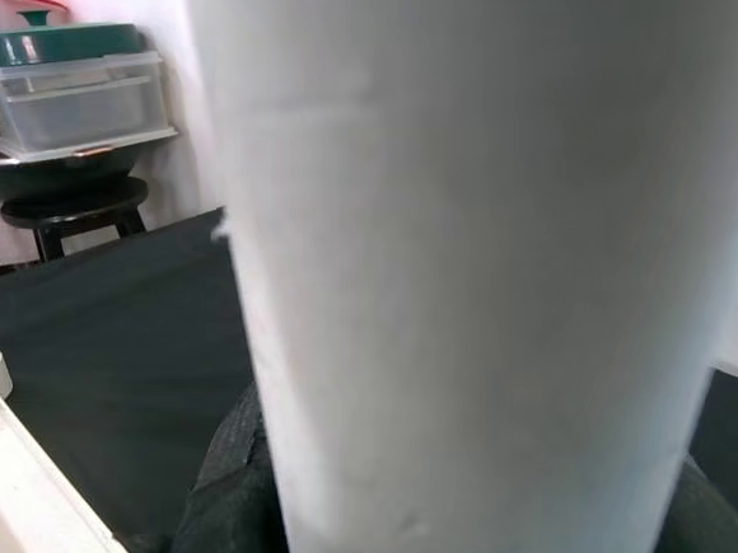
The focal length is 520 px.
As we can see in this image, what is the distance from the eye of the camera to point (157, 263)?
845 millimetres

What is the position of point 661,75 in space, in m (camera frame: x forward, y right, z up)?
(0.044, 0.025, 0.017)

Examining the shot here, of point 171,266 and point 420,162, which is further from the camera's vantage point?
point 171,266

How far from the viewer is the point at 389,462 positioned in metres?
0.061

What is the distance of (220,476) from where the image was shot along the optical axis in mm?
72

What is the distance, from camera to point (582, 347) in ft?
0.180

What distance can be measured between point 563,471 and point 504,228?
31 millimetres

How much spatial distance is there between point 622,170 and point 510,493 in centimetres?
3.8

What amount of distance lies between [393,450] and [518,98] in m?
0.040

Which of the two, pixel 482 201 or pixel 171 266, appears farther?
pixel 171 266

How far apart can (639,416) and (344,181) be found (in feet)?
0.145

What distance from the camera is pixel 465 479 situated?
0.199 ft

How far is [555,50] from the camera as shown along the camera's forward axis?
43 millimetres

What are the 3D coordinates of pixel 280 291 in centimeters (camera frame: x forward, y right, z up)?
(6.0, -1.0, -0.2)

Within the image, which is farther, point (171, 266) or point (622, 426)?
point (171, 266)

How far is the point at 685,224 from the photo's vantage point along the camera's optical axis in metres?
0.052

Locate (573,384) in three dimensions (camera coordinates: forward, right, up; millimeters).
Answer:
(56, 22, -12)

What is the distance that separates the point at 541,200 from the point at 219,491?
5.4cm

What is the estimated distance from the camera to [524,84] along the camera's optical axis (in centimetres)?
4.4

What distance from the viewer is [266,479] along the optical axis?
0.234ft
